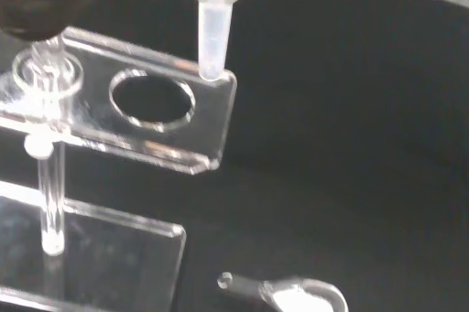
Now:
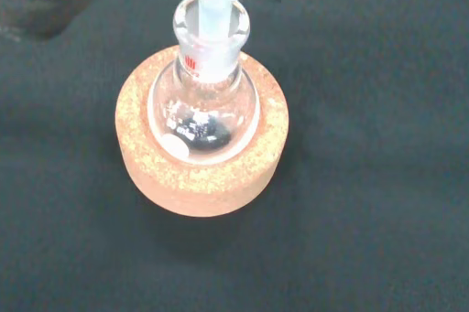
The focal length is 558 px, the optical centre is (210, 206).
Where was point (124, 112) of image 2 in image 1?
out of view
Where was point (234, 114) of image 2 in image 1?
out of view
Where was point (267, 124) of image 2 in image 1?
out of view
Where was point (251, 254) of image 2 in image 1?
out of view
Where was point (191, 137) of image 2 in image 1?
out of view
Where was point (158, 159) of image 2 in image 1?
out of view
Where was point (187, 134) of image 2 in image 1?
out of view
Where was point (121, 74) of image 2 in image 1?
out of view
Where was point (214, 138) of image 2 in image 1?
out of view
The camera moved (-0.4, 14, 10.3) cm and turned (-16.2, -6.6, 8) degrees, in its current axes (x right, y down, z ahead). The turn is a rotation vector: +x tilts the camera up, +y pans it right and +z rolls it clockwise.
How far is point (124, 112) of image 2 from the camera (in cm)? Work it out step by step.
Match in image 1: out of view, so can't triangulate
Estimated depth ≈ 24.9 cm
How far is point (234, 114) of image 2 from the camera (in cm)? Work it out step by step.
Match in image 1: out of view, so can't triangulate
Estimated depth ≈ 23.8 cm
